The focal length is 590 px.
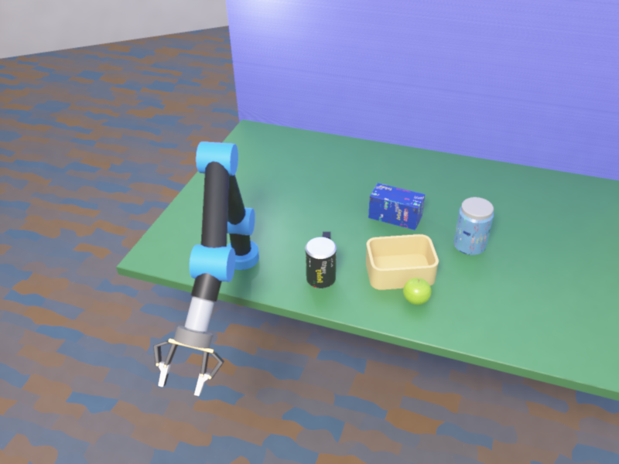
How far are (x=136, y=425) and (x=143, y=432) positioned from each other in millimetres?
38

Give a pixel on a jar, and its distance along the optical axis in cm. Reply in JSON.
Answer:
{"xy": [473, 226], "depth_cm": 146.7}

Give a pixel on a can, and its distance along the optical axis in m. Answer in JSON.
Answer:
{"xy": [320, 262], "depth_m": 1.391}

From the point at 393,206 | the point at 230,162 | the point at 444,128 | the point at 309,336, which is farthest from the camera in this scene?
the point at 309,336

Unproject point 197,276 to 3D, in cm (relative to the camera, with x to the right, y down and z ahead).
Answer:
(-21.4, 8.5, 112.7)

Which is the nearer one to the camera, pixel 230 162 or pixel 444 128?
pixel 230 162

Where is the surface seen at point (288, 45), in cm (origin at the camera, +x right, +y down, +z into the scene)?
(-6.7, -58.7, 185.5)

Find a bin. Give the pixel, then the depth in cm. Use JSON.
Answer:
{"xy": [400, 257], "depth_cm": 153.0}

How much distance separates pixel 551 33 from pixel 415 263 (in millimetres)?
719

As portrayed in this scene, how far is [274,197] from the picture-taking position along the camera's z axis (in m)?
1.740

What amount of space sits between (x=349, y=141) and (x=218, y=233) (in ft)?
3.039

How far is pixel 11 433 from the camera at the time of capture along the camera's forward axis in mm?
1913

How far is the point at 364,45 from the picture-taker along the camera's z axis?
1.772 meters

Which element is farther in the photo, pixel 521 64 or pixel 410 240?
pixel 521 64

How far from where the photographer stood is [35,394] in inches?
79.65

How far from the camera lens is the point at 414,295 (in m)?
1.370

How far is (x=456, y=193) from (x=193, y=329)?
950 millimetres

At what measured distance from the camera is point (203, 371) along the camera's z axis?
1112 mm

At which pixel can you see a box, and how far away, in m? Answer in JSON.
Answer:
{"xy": [396, 206], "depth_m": 1.590}

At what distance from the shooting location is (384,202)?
5.244ft

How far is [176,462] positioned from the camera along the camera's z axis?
1.825 metres
